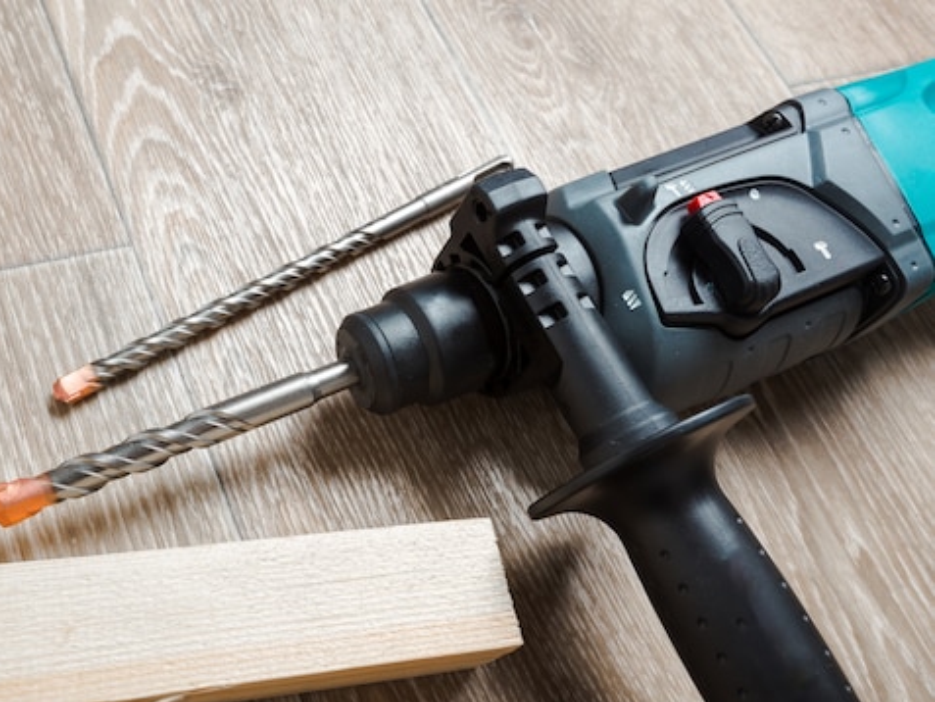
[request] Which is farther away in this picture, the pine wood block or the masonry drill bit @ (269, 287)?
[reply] The masonry drill bit
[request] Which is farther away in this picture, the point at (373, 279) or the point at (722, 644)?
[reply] The point at (373, 279)
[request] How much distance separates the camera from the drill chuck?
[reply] 0.532 m
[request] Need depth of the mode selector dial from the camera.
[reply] 0.528 m
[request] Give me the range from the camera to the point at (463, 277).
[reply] 0.542 m
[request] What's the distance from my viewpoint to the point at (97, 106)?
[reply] 0.602 m
